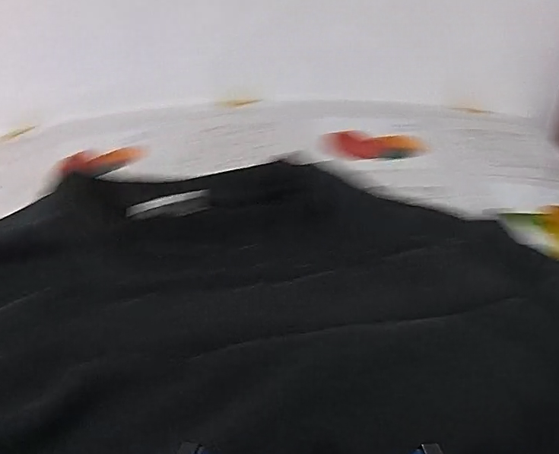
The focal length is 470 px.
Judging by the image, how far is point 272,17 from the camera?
0.43m

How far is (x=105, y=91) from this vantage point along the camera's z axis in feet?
1.52

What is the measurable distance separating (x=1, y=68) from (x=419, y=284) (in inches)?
18.22

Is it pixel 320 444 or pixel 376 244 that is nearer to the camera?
pixel 320 444

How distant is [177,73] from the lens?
0.46m

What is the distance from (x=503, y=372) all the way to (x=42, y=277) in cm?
27.6

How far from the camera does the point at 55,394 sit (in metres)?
0.20

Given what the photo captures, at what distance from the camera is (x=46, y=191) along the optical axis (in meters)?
0.37

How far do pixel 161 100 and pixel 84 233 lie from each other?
21.7cm

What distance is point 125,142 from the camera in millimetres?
428

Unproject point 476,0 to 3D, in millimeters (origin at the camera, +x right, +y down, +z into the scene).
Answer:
(192, -245, 418)

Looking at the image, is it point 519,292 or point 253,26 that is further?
point 253,26

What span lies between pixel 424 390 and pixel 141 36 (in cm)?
40.9

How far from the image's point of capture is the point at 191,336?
9.03 inches

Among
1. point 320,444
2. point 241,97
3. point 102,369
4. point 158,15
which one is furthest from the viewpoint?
point 241,97

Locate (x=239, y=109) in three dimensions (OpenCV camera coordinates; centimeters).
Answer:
(-4.0, -12.0, 46.9)

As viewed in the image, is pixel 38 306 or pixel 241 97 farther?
pixel 241 97

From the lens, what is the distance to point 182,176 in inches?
14.61

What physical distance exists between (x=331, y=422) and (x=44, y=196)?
30.3cm

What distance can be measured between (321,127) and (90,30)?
0.825 feet

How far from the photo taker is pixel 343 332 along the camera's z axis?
0.22 m

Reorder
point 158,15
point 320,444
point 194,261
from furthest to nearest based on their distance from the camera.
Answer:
point 158,15 → point 194,261 → point 320,444

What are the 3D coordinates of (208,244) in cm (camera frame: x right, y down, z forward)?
(-4.5, 1.0, 29.4)
